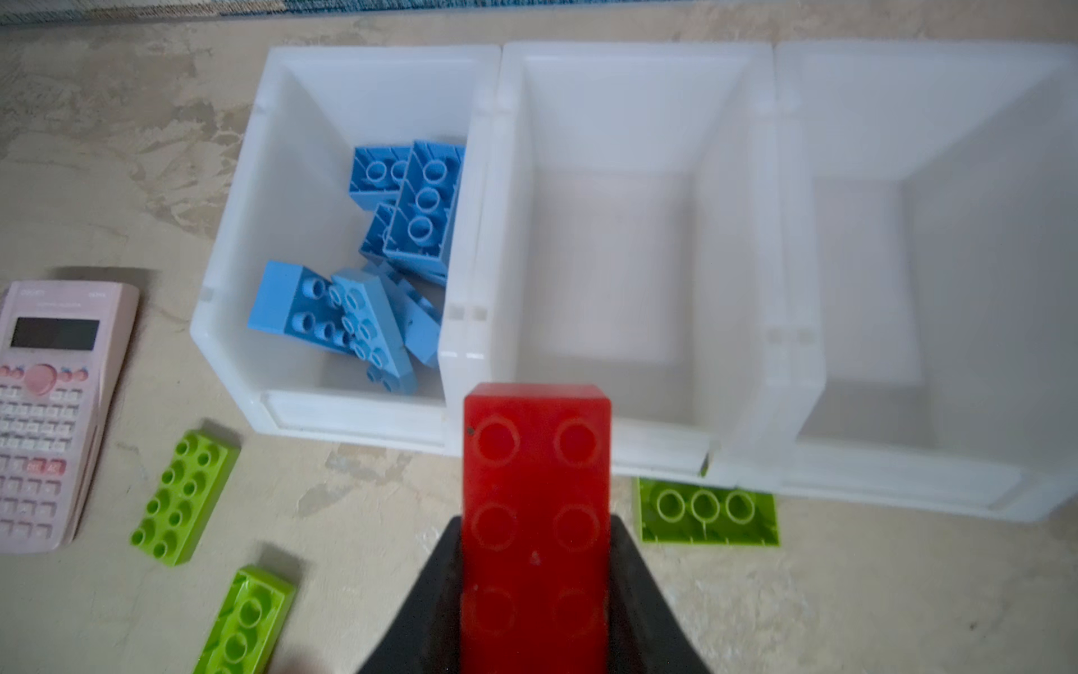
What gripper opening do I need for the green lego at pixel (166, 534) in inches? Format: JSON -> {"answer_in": 1.4}
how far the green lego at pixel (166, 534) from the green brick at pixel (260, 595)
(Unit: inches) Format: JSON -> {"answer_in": 2.7}
